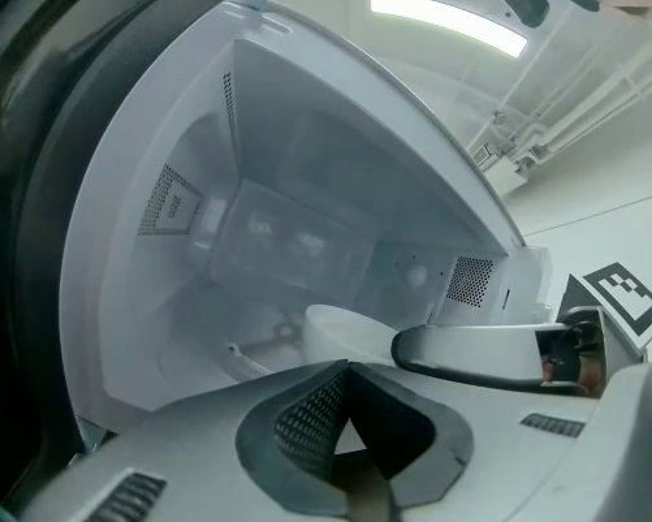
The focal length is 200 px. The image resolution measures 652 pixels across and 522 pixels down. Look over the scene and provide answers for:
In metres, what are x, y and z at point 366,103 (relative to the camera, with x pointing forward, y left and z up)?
(0.084, -0.018, 0.081)

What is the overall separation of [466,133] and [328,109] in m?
3.32

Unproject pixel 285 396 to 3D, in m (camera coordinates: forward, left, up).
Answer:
(0.068, 0.017, -0.052)

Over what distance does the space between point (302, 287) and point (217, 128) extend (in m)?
0.28

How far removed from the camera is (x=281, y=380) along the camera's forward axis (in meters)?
0.08

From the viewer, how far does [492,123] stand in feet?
5.04

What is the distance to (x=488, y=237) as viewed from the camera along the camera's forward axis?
5.86 inches

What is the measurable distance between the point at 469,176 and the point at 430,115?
0.06m

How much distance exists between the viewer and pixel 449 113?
1956mm

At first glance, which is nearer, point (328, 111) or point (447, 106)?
point (328, 111)

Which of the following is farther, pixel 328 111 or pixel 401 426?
pixel 328 111

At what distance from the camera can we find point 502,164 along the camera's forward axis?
5.632ft

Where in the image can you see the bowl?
(342, 328)

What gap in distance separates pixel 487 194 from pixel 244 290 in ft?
1.15

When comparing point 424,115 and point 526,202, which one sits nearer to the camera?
point 424,115

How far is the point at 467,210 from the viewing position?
0.416ft

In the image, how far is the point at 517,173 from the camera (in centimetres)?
167.6

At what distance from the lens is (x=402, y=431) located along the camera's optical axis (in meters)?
0.06
